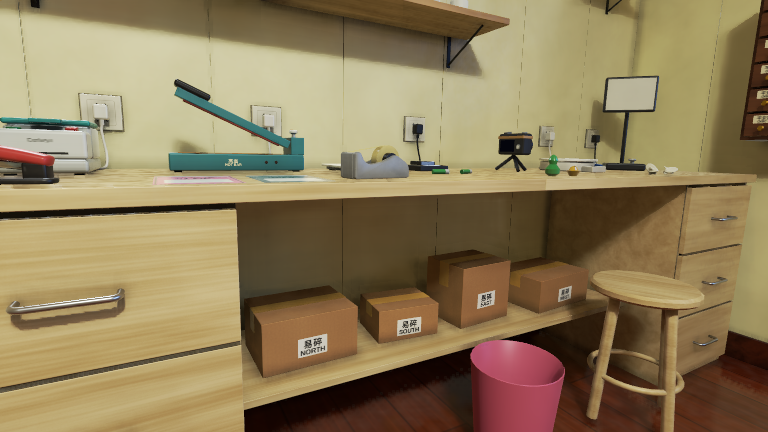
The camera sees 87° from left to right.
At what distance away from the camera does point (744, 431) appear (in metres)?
1.259

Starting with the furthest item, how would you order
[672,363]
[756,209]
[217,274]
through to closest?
1. [756,209]
2. [672,363]
3. [217,274]

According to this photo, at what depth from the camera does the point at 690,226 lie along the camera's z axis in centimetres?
139.6

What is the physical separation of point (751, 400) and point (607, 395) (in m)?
0.501

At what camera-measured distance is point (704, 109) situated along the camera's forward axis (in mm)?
1773

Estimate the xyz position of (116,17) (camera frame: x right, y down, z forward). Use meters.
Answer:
(-0.669, -0.496, 1.010)

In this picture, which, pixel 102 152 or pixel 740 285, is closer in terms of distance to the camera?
pixel 102 152

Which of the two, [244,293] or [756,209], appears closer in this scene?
[244,293]

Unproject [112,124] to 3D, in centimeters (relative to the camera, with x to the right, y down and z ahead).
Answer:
(-69.2, -23.3, 103.0)

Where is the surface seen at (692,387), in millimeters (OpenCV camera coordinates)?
(1142, 635, 1495)

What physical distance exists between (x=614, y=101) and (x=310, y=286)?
59.54 inches

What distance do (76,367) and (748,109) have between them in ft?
6.922

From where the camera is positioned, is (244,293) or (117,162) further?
(244,293)

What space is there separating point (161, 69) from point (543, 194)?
156.5cm

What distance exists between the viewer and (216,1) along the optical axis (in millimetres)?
1110

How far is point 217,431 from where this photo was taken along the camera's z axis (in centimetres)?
70.5

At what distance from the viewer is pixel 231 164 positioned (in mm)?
993

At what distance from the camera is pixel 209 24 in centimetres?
111.0

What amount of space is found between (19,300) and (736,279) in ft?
7.276

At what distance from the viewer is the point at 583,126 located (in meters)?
1.919

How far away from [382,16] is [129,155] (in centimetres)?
84.3

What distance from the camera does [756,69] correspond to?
1472 millimetres

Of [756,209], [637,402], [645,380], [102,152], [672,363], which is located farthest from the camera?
[756,209]
